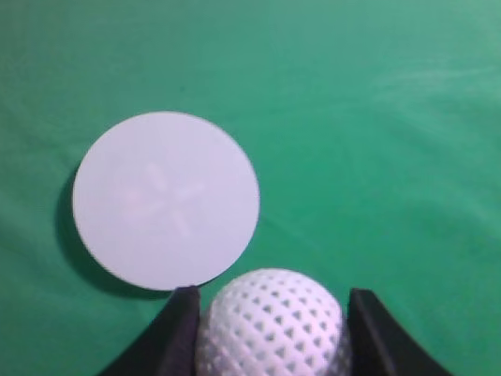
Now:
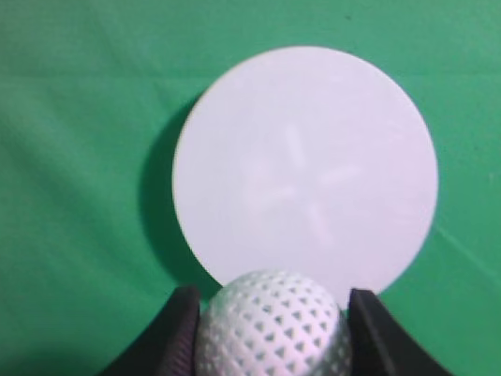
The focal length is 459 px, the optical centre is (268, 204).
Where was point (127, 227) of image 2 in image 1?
[49, 253]
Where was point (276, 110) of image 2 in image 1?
[141, 155]
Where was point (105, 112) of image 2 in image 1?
[24, 176]
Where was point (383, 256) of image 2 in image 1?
[230, 241]
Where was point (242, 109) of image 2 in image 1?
[117, 158]
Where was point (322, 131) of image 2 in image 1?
[174, 165]
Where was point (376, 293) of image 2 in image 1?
[229, 267]
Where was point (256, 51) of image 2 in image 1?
[124, 119]
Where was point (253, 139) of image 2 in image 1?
[128, 176]
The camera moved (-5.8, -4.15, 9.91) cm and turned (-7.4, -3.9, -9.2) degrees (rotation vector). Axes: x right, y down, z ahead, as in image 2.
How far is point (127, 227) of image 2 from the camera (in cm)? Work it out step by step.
In image 1: (49, 253)
Lens distortion: small
With the camera's turn undone = (49, 253) rotated by (7.4, 3.9, 9.2) degrees = (86, 161)
Shift in y = 161 - 227 = -66 px
Pixels from centre = 161 - 204 = -43 px
Depth = (focal length * move down - pixels from centre * move ahead) / shift = (459 * (-4.15) - (-43) * 9.91) / (-66) = (-1904.85 - (-426.13)) / (-66) = -1478.72 / (-66) = 22.4 cm
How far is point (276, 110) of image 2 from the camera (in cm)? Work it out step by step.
In image 1: (141, 155)
Lens distortion: small
With the camera's turn undone = (141, 155) rotated by (7.4, 3.9, 9.2) degrees = (186, 78)
Shift in x = 186 - 276 = -90 px
Pixels from centre = 186 - 268 = -82 px
Depth = (focal length * move right - pixels from centre * move ahead) / shift = (459 * (-5.8) - (-82) * 9.91) / (-90) = (-2662.2 - (-812.62)) / (-90) = -1849.58 / (-90) = 20.6 cm
